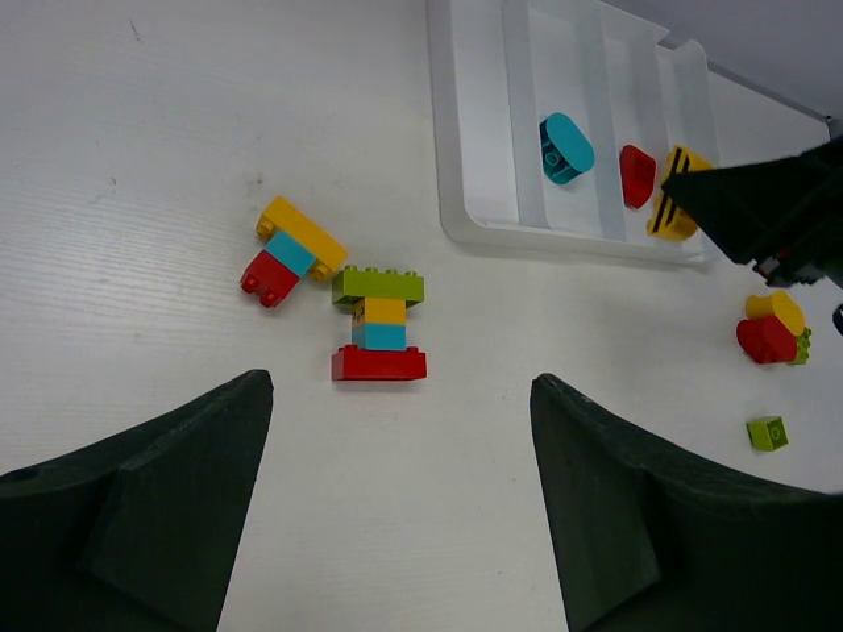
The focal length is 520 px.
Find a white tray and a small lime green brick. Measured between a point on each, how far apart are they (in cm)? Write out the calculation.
White tray: pixel (514, 62), depth ≈ 49.3 cm
Small lime green brick: pixel (768, 435), depth ≈ 54.8 cm
Gap in the image plane ≈ 46.9 cm
Depth gap = 54.8 − 49.3 = 5.5 cm
Distance = √(gap in the image plane² + depth gap²) = √(46.9² + 5.5²) = 47.2 cm
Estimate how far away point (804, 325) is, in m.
0.591
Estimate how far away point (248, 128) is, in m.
0.382
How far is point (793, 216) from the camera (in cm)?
27.6
